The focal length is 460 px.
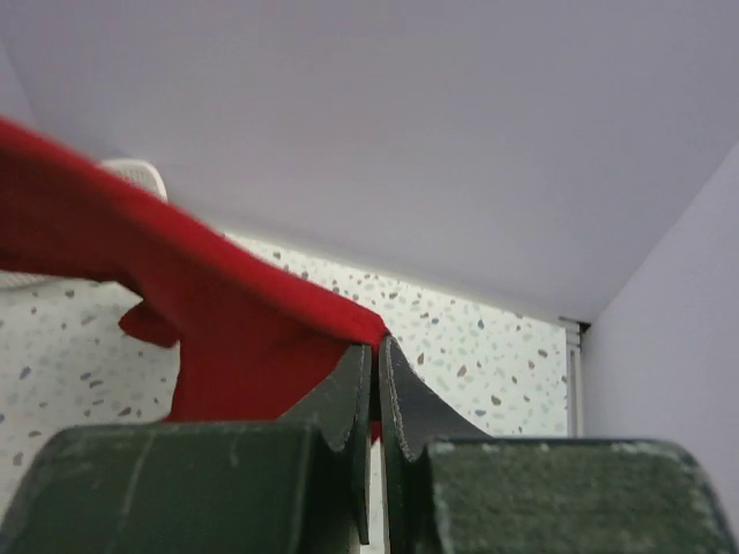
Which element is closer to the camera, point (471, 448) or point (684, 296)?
point (471, 448)

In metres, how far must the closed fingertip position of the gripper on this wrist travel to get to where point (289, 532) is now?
0.118

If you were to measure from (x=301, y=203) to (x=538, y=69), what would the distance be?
1.579 ft

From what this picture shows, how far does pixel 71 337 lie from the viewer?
74.9 centimetres

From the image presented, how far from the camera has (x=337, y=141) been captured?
2.529ft

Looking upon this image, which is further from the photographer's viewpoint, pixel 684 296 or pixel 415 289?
pixel 415 289

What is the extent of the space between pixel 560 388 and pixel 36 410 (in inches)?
32.99

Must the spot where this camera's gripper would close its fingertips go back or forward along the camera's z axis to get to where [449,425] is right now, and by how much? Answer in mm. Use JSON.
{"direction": "back", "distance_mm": 116}

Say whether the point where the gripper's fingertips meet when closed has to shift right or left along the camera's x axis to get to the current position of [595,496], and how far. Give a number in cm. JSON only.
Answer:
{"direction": "right", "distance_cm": 1.6}

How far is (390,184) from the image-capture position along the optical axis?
0.806m

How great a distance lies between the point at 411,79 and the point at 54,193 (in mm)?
588

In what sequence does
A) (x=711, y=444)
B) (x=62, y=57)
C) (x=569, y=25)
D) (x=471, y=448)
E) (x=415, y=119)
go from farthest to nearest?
(x=62, y=57) → (x=415, y=119) → (x=569, y=25) → (x=711, y=444) → (x=471, y=448)

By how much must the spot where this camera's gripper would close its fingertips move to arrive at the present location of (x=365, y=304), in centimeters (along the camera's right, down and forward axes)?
(-2.4, 2.0, 72.2)

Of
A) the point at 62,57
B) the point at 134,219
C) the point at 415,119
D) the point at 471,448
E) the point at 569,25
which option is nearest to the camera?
the point at 471,448

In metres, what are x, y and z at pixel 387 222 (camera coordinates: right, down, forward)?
(0.016, -0.118, 0.868)

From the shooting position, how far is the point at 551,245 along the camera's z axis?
31.83 inches

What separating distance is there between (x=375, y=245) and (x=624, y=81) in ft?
1.643

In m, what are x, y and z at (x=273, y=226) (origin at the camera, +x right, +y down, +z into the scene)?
(-0.223, -0.121, 0.958)

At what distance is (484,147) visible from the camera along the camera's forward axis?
71.0cm

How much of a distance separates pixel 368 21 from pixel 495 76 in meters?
0.193

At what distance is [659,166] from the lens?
0.661 metres

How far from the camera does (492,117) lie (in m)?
0.674

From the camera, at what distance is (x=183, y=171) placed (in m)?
0.914

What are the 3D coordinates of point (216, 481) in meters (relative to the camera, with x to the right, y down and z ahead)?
(-0.011, 0.014, 0.031)

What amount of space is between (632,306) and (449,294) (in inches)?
12.78

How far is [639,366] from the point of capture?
0.699m
